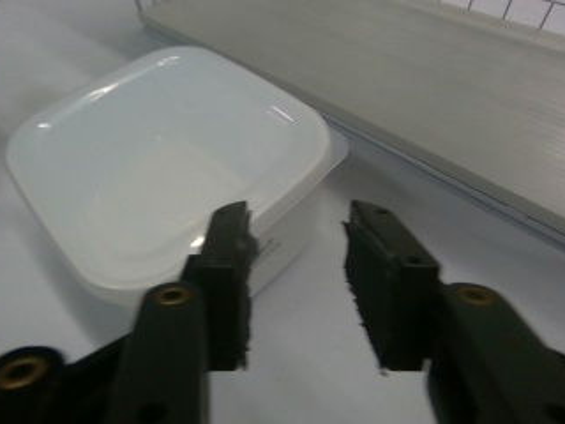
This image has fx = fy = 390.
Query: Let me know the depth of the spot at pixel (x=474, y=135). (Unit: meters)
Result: 0.219 m
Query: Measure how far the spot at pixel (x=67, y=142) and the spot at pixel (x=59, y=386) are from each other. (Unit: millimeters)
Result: 134 mm
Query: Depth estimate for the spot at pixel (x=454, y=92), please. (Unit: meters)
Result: 0.241 m
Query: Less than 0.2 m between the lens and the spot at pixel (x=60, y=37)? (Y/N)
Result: N
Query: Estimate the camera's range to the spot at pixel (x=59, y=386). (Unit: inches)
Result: 2.1 in
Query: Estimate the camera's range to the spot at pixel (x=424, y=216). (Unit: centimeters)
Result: 20.8 cm
